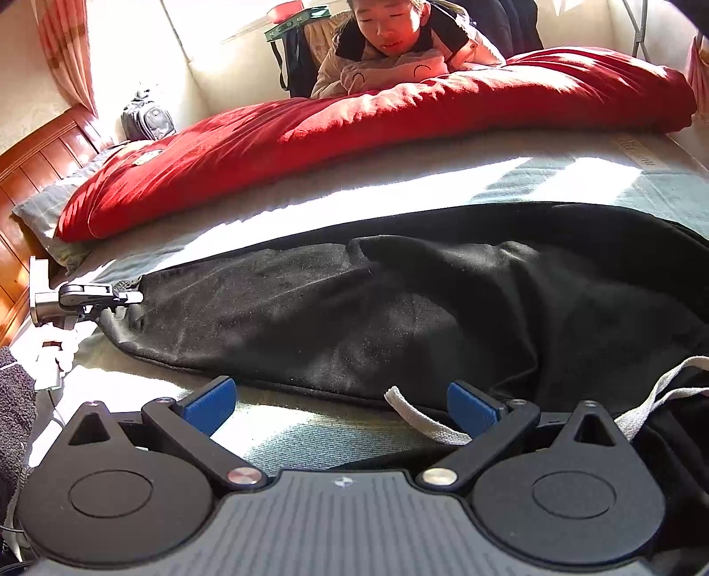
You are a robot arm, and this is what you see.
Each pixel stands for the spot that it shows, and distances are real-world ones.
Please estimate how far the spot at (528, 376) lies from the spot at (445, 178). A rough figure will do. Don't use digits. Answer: thirty-two centimetres
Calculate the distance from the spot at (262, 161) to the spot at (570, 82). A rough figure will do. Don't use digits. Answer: sixty-one centimetres
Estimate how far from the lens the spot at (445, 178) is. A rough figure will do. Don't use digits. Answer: forty-two centimetres
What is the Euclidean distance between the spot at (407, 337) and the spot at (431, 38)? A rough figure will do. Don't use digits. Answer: seventy-five centimetres
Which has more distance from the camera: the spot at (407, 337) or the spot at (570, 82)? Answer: the spot at (570, 82)
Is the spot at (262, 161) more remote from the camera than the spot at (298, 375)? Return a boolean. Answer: true
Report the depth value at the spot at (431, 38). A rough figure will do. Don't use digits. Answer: fifty-eight centimetres
